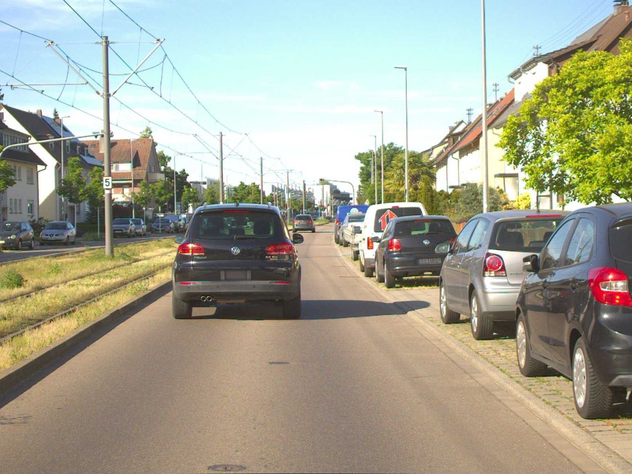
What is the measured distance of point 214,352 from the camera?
14.7 metres

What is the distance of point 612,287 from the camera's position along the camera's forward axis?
9245mm

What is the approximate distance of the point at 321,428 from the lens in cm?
960

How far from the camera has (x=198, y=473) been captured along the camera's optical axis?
790cm

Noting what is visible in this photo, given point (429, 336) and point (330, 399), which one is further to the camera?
point (429, 336)

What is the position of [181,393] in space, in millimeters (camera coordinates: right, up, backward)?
(-1137, -1309, -11393)

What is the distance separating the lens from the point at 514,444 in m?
8.95

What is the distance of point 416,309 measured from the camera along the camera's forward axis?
20694mm

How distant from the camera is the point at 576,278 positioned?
10129 mm

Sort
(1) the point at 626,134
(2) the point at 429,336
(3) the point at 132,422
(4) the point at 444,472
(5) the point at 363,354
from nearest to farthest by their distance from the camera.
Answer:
(4) the point at 444,472 → (3) the point at 132,422 → (5) the point at 363,354 → (2) the point at 429,336 → (1) the point at 626,134

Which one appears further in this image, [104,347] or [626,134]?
[626,134]

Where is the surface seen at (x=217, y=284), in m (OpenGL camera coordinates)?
(-1.33, -0.64, -18.28)

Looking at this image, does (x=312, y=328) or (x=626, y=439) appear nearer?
(x=626, y=439)

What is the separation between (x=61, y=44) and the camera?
43391 millimetres

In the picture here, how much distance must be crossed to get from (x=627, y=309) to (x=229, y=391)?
146 inches

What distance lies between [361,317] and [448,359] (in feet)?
17.8

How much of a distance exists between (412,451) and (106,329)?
357 inches

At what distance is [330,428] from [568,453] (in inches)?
70.9

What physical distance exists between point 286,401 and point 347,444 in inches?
82.2

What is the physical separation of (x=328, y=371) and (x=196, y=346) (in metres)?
2.77

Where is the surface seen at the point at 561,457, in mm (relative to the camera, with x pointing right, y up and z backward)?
(1515, -1357, -8408)

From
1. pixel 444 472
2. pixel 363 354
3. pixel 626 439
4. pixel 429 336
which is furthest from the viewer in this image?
pixel 429 336

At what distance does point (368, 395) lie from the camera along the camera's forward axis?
11.3 meters
